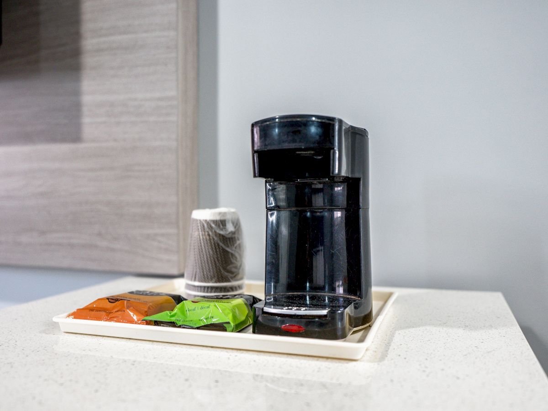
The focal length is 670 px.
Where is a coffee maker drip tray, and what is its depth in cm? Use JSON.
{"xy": [307, 303], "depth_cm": 77.2}
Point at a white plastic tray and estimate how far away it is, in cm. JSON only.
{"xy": [239, 339], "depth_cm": 71.8}
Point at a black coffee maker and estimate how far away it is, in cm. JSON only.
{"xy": [313, 226], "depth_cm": 81.9}
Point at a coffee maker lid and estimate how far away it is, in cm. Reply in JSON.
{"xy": [296, 131], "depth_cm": 72.9}
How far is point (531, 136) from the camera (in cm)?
100.8
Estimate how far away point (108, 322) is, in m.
0.768
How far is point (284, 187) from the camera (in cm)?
82.3
